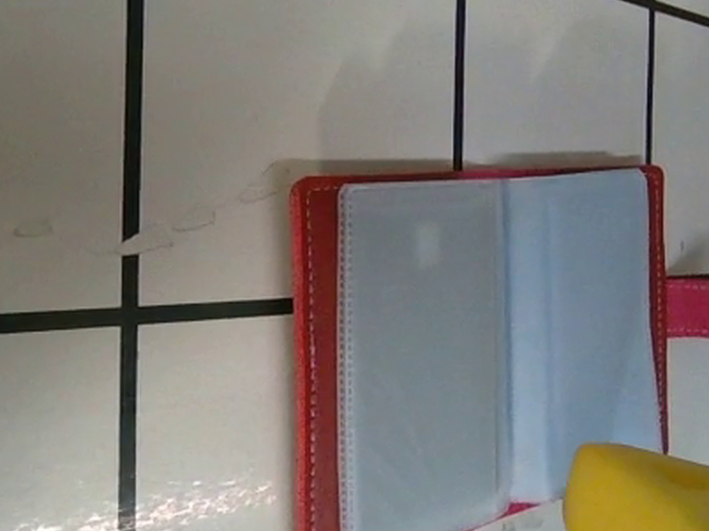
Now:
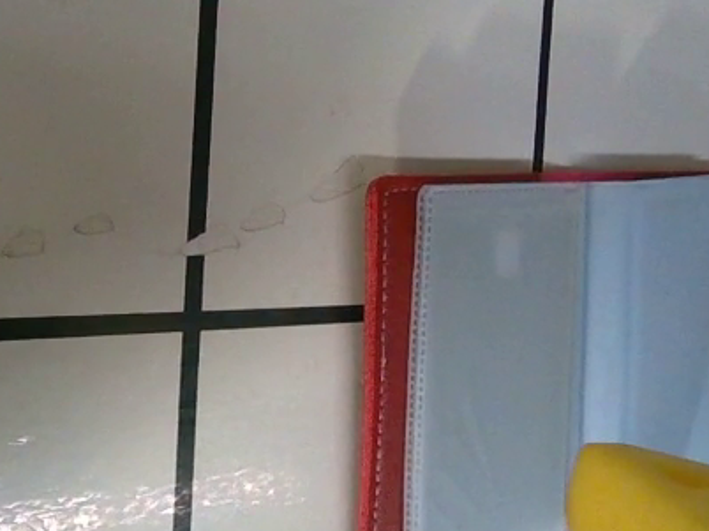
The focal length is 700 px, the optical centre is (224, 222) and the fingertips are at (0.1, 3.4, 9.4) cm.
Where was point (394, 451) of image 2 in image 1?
[327, 434]
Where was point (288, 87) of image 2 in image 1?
[213, 97]
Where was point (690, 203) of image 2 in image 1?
[604, 196]
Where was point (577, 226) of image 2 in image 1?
[495, 220]
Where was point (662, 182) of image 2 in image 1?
[574, 177]
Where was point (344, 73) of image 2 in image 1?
[267, 83]
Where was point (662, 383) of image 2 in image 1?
[585, 366]
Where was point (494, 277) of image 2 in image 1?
[417, 269]
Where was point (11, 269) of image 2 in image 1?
out of view
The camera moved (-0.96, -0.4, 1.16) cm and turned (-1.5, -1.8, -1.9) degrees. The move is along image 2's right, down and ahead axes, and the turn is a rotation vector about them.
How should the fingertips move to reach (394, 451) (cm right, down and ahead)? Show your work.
In image 1: (327, 434)
Lens distortion: small
Corrected for the turn = (327, 434) rotated by (1.5, 1.8, 1.9) degrees = (342, 419)
Shift in x = 342 - 394 = -52 px
Pixels from centre = 342 - 224 = 118 px
Depth = (focal length * move right - pixels from centre * move ahead) / shift = (700 * (-0.96) - 118 * 1.16) / (-52) = (-672 - 136.88) / (-52) = -808.88 / (-52) = 15.6 cm
Right of the camera = (x - centre x) * depth / focal length = (394 - 224) * 15.6 / 700 = 3.8 cm
Down from the camera = (y - centre y) * depth / focal length = (451 - 222) * 15.6 / 700 = 5.1 cm
Offset = (right, down, depth) - fingertips = (3.8, 5.1, 15.6) - (0.1, 3.4, 9.4) = (3.7, 1.7, 6.2) cm
Between the fingers? no
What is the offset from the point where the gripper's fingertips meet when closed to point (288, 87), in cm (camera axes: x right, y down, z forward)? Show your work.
In image 1: (213, 97)
Lens distortion: small
Corrected for the turn = (213, 97) rotated by (1.5, 1.8, 1.9) degrees = (239, 78)
Shift in x = 239 - 288 = -49 px
Pixels from centre = 239 - 224 = 15 px
Depth = (focal length * move right - pixels from centre * move ahead) / shift = (700 * (-0.96) - 15 * 1.16) / (-49) = (-672 - 17.4) / (-49) = -689.4 / (-49) = 14.1 cm
Right of the camera = (x - centre x) * depth / focal length = (288 - 224) * 14.1 / 700 = 1.3 cm
Down from the camera = (y - centre y) * depth / focal length = (87 - 222) * 14.1 / 700 = -2.7 cm
Offset = (right, down, depth) - fingertips = (1.3, -2.7, 14.1) - (0.1, 3.4, 9.4) = (1.2, -6.1, 4.7) cm
Between the fingers? no
